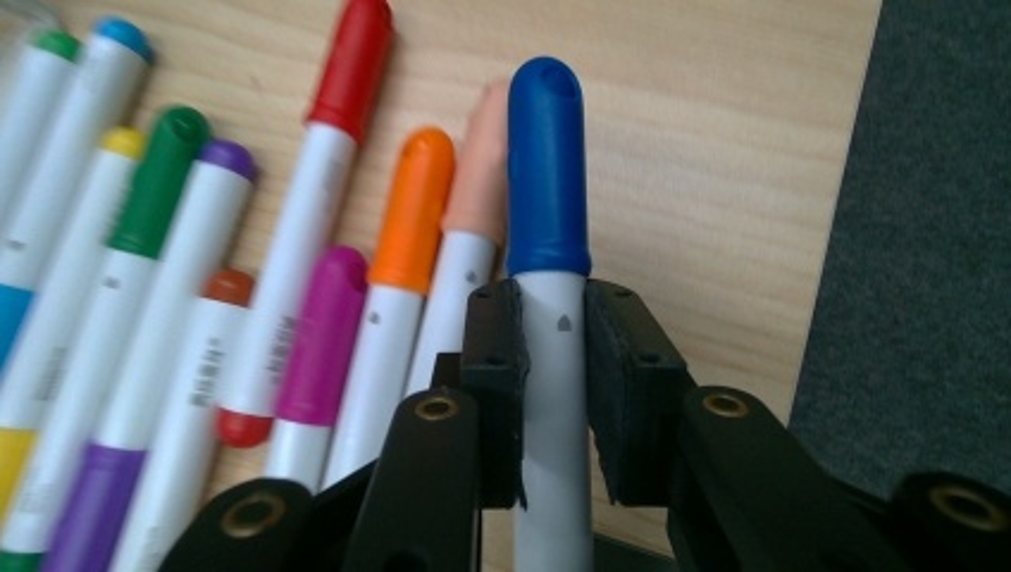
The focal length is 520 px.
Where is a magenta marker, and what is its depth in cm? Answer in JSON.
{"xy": [335, 296], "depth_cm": 13.8}
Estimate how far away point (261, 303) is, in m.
0.140
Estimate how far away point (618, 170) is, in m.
0.153
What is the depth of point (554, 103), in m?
0.104
